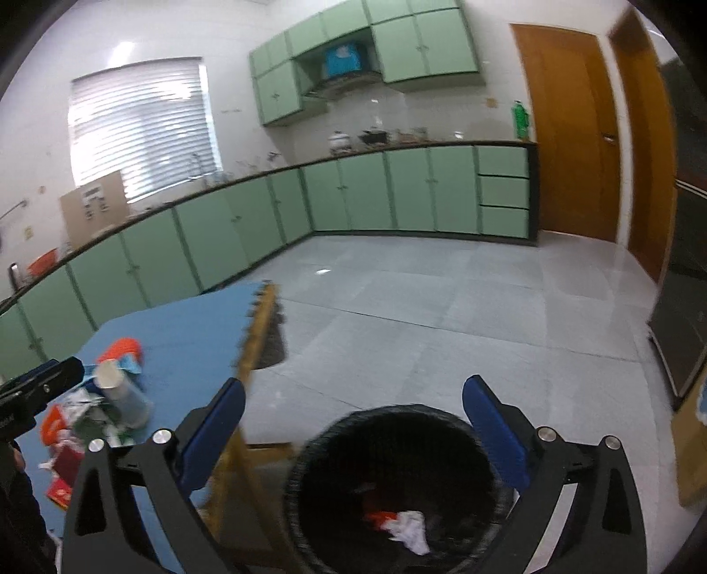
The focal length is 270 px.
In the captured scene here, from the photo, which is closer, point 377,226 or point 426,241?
point 426,241

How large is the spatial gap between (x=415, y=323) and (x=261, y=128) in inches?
108.78

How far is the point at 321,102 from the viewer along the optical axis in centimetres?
231.9

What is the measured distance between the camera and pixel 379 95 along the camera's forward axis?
6.934 ft

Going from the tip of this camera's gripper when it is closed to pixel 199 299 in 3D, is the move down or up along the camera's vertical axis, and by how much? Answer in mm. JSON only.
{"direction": "up", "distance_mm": 39}

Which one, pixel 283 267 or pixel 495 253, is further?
pixel 283 267

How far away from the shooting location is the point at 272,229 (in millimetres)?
2289

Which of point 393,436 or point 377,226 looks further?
point 377,226

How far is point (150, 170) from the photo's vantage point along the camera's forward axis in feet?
5.33

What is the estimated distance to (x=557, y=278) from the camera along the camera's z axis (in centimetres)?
125.5

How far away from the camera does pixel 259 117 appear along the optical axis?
242.5cm

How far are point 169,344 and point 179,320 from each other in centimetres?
8.5

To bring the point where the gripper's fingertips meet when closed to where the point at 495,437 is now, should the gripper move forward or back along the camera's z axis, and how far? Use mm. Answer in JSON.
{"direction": "back", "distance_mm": 50}

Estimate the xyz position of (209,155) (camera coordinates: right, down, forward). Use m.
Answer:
(-1.395, -1.406, 2.075)

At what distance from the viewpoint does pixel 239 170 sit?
94.16 inches

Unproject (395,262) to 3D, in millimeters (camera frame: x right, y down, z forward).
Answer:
(281, -262, 1810)

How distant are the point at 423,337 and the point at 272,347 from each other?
0.67 metres

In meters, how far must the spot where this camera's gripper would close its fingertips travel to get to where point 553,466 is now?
0.10

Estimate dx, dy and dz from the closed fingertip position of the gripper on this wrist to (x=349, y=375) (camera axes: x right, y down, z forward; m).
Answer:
(-0.016, 0.234, 0.839)

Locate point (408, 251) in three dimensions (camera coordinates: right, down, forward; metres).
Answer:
(0.396, -0.359, 1.930)

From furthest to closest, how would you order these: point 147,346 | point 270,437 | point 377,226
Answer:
point 377,226
point 270,437
point 147,346

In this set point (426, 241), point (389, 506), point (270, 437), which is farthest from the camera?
point (426, 241)

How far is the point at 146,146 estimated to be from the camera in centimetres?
151.7

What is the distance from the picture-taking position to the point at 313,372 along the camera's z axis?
1.01 meters

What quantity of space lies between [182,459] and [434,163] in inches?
83.84

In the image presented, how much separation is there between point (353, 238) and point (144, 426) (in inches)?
93.45

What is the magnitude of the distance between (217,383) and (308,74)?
121.33 inches
